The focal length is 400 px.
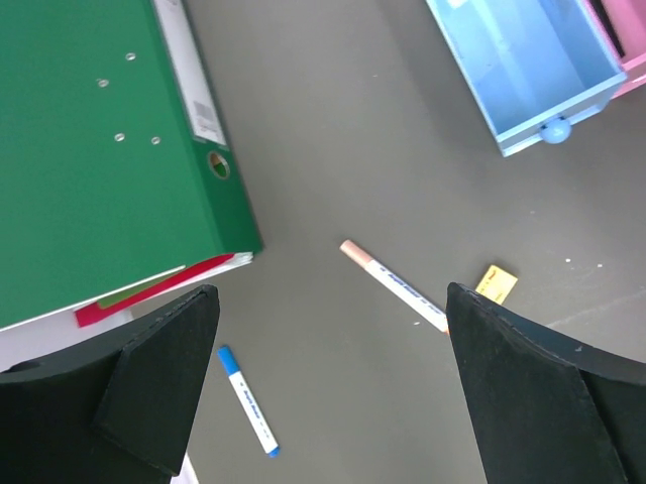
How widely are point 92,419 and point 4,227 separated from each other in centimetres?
37.7

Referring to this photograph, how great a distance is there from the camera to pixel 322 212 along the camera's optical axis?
1.248ft

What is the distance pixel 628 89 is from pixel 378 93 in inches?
7.42

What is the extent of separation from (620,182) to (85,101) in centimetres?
45.2

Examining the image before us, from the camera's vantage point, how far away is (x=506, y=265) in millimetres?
320

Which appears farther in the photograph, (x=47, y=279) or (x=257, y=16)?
(x=257, y=16)

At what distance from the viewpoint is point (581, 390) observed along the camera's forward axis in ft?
0.221

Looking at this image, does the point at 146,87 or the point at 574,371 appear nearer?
the point at 574,371

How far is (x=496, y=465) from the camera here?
0.104m

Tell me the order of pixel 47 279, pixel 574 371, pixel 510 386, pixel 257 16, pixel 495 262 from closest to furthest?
pixel 574 371 → pixel 510 386 → pixel 495 262 → pixel 47 279 → pixel 257 16

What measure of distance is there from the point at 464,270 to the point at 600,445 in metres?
0.278

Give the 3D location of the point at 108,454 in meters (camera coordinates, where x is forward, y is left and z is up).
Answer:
(0.078, 0.044, -0.043)

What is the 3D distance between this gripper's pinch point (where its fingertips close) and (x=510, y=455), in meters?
0.077

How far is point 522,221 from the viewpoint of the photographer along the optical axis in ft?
1.031

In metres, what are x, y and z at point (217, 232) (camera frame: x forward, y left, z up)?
(0.339, 0.095, 0.009)

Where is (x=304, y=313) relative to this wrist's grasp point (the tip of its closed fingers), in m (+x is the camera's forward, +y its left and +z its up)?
(0.242, 0.025, -0.051)

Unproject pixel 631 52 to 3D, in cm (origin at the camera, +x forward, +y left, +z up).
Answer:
(27.8, -21.6, 13.5)

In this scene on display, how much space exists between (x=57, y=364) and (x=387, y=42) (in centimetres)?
35.9

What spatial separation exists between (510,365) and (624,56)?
299 mm

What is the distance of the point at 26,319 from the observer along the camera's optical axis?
0.342 meters

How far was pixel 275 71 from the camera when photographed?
0.396m

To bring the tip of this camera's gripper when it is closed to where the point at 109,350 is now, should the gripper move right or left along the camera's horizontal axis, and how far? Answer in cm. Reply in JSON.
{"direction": "left", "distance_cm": 4.9}

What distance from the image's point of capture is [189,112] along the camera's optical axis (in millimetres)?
362

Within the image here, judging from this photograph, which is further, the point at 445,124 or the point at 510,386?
the point at 445,124

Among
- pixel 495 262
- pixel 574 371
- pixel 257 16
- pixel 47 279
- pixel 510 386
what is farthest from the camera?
pixel 257 16

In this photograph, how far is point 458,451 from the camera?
13.33 inches

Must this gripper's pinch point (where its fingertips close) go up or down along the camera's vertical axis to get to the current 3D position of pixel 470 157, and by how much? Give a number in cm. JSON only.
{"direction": "up", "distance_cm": 9.0}
